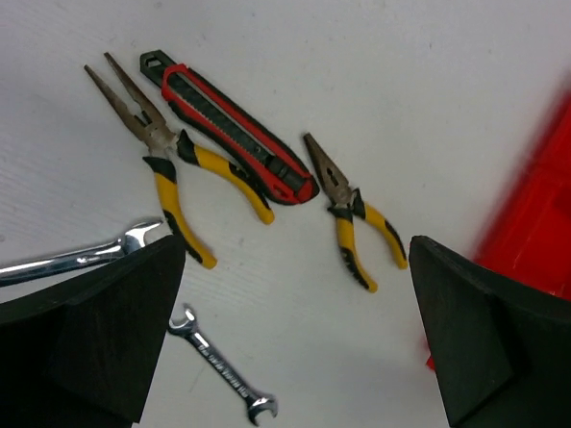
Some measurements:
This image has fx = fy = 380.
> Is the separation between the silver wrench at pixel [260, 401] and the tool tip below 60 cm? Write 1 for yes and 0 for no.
1
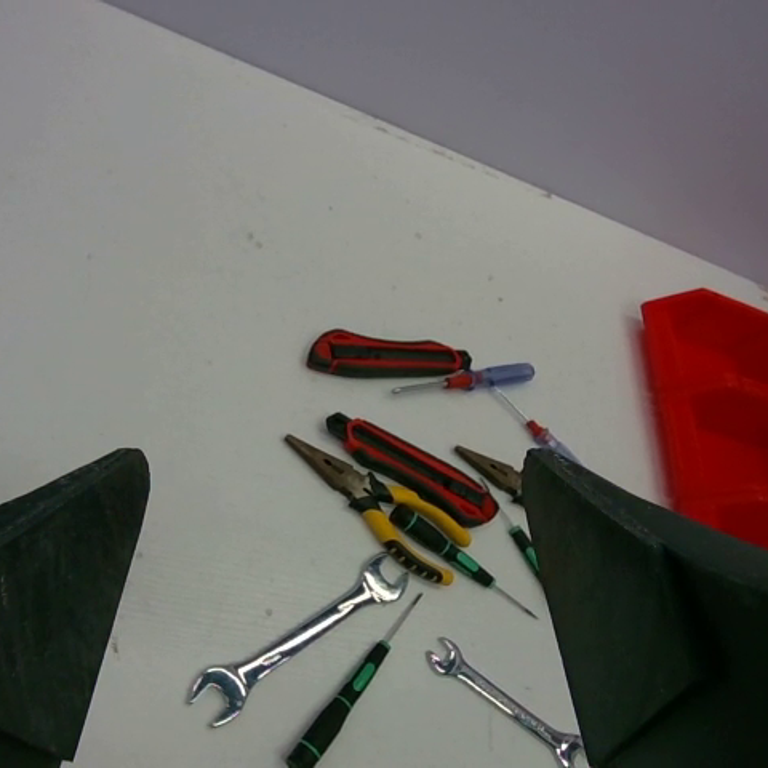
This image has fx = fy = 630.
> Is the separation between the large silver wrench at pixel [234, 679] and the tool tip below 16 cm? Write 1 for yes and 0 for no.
0
